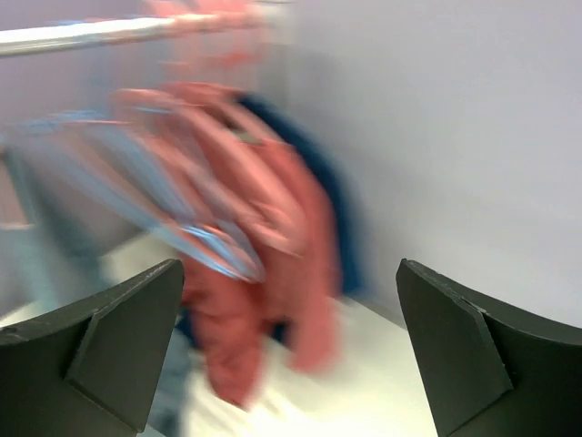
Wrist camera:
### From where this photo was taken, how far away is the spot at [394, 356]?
It's roughly 61.2 cm from the lens.

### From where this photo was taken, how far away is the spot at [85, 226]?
It's roughly 74.0 cm from the lens.

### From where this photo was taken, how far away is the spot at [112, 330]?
It's roughly 9.4 cm from the lens.

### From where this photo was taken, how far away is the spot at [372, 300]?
It's roughly 70.6 cm from the lens.

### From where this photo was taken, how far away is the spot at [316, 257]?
It's roughly 41.4 cm from the lens.

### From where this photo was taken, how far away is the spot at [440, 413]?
It's roughly 10.8 cm from the lens.

